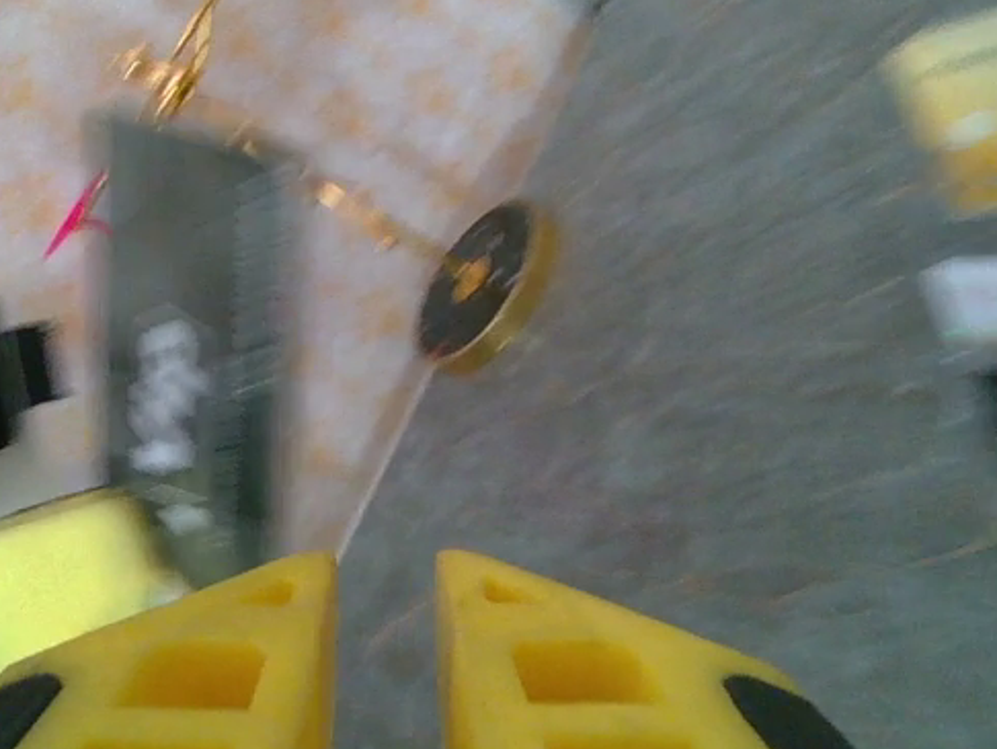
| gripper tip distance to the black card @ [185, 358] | 4 centimetres |
